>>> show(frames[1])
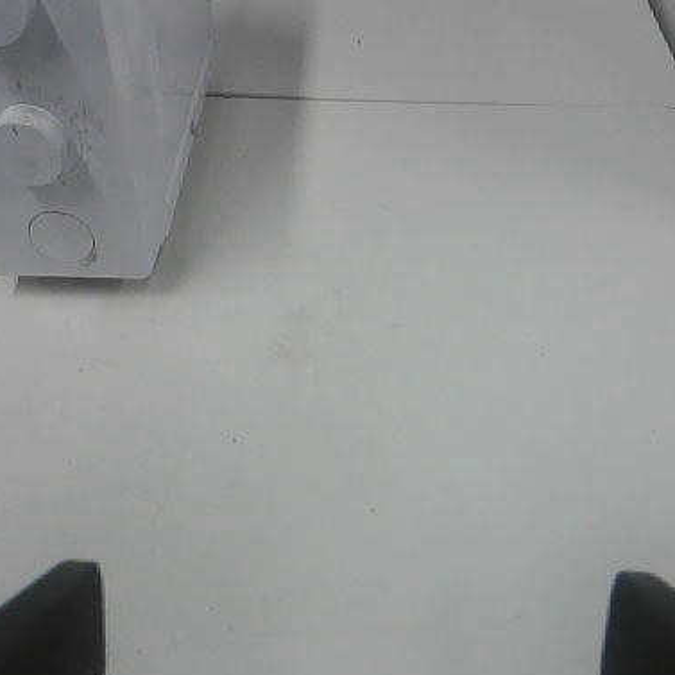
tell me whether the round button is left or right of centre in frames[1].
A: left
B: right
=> A
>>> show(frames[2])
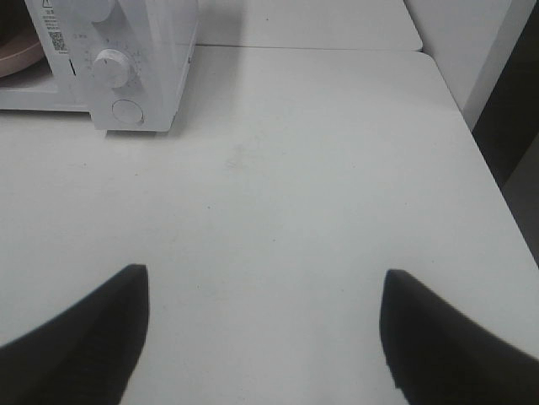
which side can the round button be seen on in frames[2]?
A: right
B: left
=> B
